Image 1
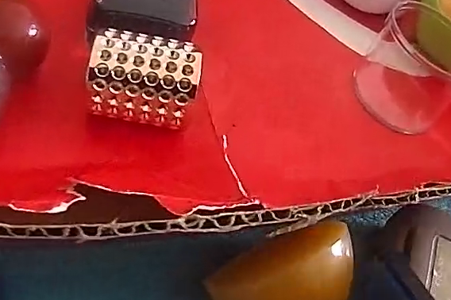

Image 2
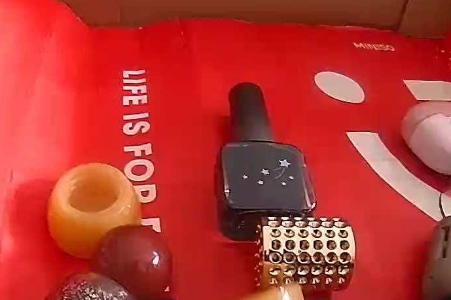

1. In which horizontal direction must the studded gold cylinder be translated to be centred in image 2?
left
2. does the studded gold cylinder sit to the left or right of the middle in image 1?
left
